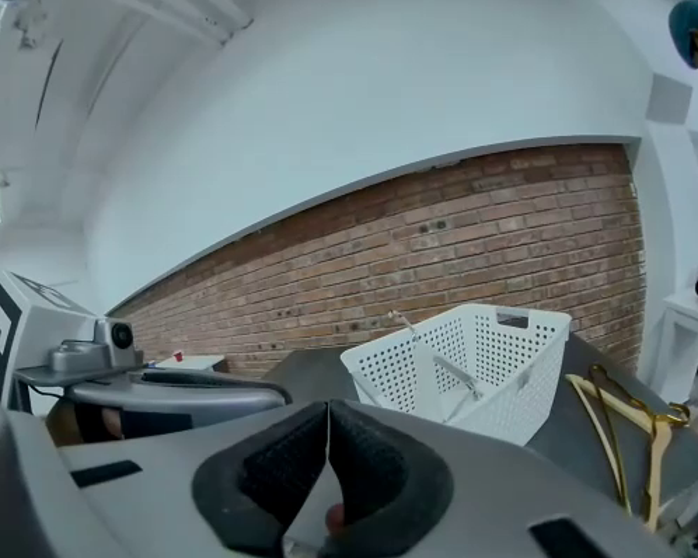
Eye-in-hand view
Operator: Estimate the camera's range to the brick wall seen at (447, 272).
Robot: approximately 0.841 m
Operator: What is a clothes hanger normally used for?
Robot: It is used for hanging up clothes.
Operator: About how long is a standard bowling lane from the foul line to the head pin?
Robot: About 18 metres (60 feet)
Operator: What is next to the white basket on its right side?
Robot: Some clothes hangers are next to the basket on its right.
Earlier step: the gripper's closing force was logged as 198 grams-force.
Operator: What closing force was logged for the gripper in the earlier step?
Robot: The logged closing force was 198 grams-force.
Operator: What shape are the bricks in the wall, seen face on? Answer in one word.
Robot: Rectangular
